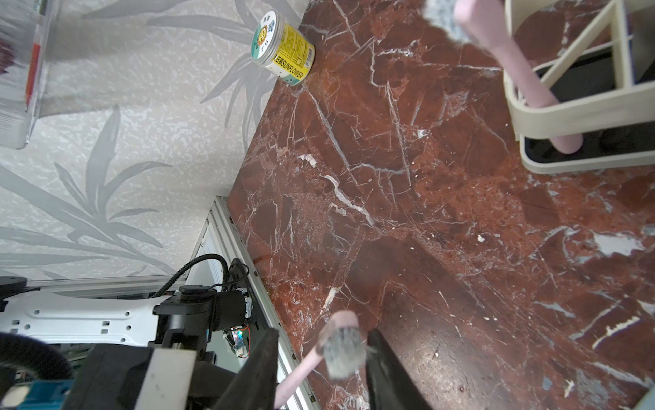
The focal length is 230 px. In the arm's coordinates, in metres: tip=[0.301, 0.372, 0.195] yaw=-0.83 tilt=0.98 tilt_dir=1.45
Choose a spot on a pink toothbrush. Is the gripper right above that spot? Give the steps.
Pink toothbrush: pixel (478, 14)
Where the gripper would land: (452, 296)
Gap right in the picture ≈ 0.067 m
Gap up in the picture ≈ 0.094 m
Picture right, in the arm's axes = (cos(yaw), sin(yaw)) = (cos(-0.83), sin(-0.83)) = (0.675, -0.738)
Picture up, in the arm's axes = (-sin(yaw), cos(yaw)) = (0.738, 0.675)
Move = gap right × picture right + gap up × picture up = 0.067 × (0.675, -0.738) + 0.094 × (0.738, 0.675) = (0.115, 0.014) m
Target = tip + move = (0.301, 0.372) + (0.115, 0.014) = (0.416, 0.386) m
Length of the move = √(0.115² + 0.014²) = 0.116 m
Lined up (within 0.02 m)? 0.116 ≥ 0.02, so no
